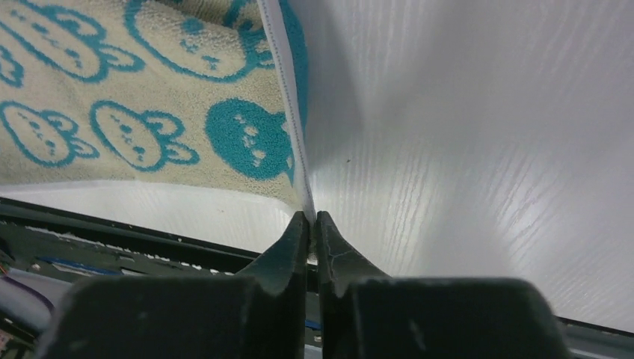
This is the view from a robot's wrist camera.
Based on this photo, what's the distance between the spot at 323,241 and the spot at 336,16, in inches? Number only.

3.2

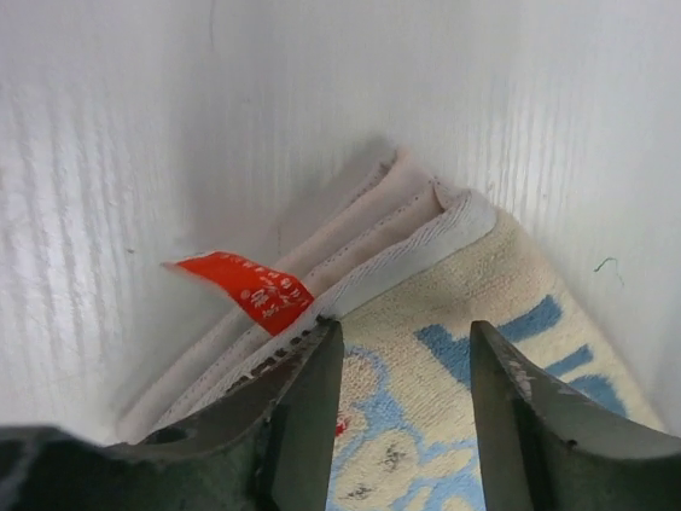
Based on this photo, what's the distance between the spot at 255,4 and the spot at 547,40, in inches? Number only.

3.3

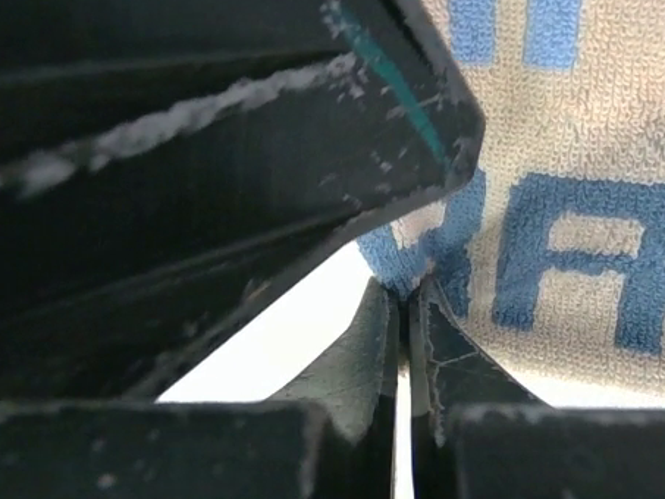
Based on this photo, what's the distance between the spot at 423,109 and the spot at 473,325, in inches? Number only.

2.6

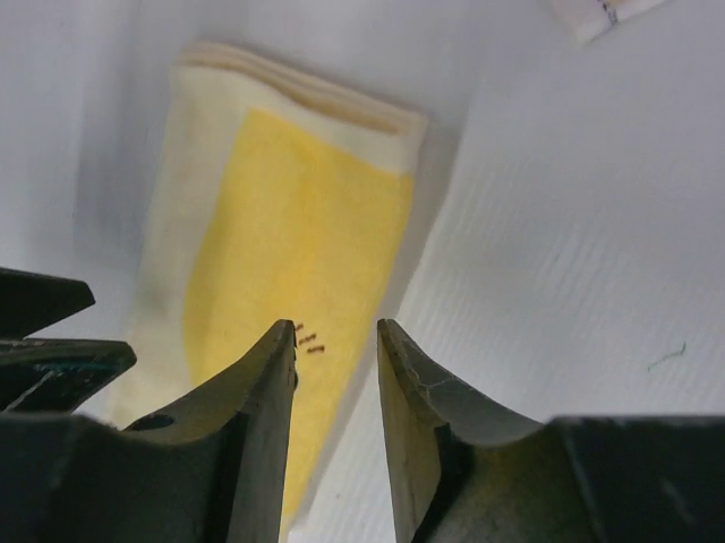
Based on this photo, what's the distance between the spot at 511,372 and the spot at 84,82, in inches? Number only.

10.2

